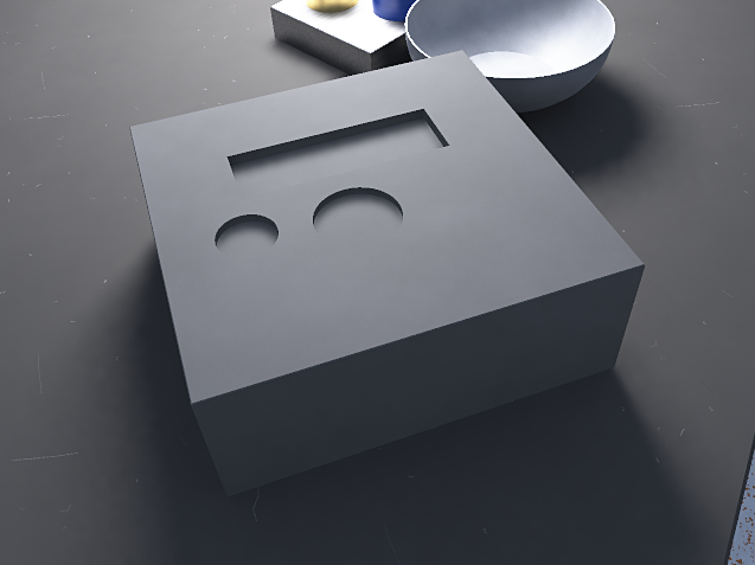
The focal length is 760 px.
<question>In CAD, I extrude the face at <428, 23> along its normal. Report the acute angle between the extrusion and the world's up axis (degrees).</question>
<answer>66</answer>
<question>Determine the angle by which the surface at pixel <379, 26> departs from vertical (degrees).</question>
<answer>90</answer>
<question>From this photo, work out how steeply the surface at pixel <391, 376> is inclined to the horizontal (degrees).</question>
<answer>90</answer>
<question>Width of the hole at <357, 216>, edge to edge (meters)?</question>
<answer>0.04</answer>
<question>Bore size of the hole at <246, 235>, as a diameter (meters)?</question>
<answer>0.03</answer>
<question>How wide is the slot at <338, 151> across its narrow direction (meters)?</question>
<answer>0.04</answer>
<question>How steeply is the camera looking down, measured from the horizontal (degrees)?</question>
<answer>47</answer>
